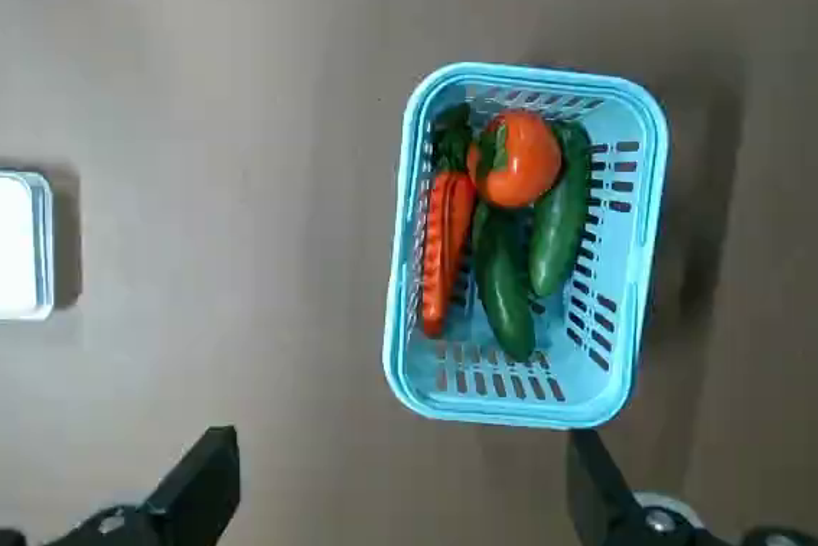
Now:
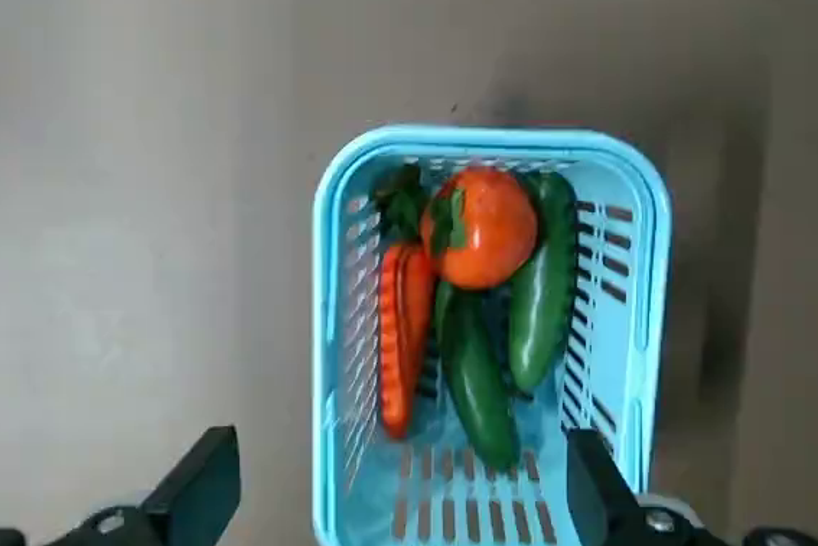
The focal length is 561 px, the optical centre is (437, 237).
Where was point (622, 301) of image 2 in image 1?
[627, 211]
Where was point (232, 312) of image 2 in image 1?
[303, 224]
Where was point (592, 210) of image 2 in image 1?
[604, 150]
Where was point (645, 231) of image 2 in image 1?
[648, 155]
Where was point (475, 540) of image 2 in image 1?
[502, 395]
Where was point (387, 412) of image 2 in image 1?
[425, 311]
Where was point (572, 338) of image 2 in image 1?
[580, 257]
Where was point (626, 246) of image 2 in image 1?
[633, 168]
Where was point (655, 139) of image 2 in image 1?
hidden
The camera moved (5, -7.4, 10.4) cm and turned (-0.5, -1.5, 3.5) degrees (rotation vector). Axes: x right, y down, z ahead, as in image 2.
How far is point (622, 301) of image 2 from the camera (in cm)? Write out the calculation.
Same point in image 1: (627, 211)
Lens distortion: small
Corrected for the turn = (627, 211) rotated by (0.5, 1.5, -3.5) degrees = (642, 194)
Parallax in y = 194 - 301 = -107 px
Pixels from centre = 194 - 237 = -43 px
Depth = (focal length × move down - pixels from centre × move ahead) / parallax = (561 × (-7.4) - (-43) × 10.4) / (-107) = (-4151.4 - (-447.2)) / (-107) = -3704.2 / (-107) = 34.6 cm
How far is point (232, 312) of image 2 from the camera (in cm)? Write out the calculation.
Same point in image 1: (303, 224)
Lens distortion: small
Corrected for the turn = (303, 224) rotated by (0.5, 1.5, -3.5) degrees = (318, 227)
Parallax in x = 318 - 232 = 86 px
Pixels from centre = 318 - 437 = -119 px
Depth = (focal length × move right - pixels from centre × move ahead) / parallax = (561 × 5 - (-119) × 10.4) / 86 = (2805 - (-1237.6)) / 86 = 4042.6 / 86 = 47.0 cm
